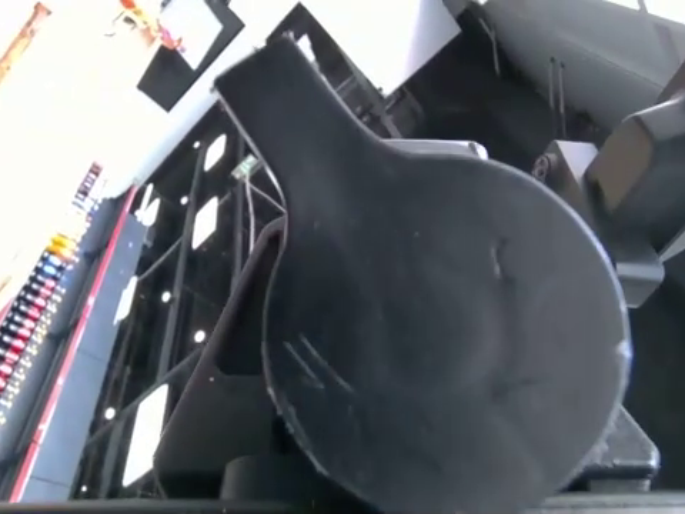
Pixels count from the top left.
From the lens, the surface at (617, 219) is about 0.207 m away.
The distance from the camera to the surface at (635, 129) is 0.201 m.
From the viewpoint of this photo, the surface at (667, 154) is 0.189 m away.
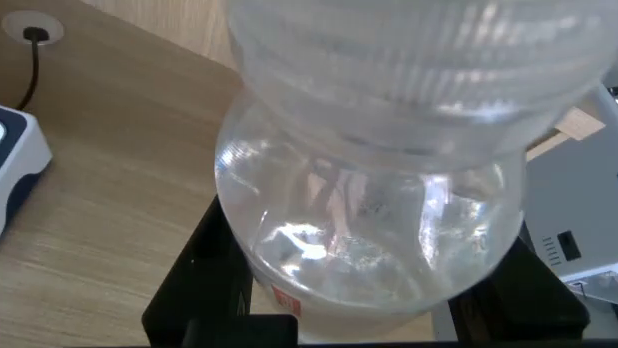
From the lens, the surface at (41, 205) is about 0.306 m away.
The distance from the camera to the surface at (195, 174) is 0.395 m.
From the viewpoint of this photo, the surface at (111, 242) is 0.317 m away.
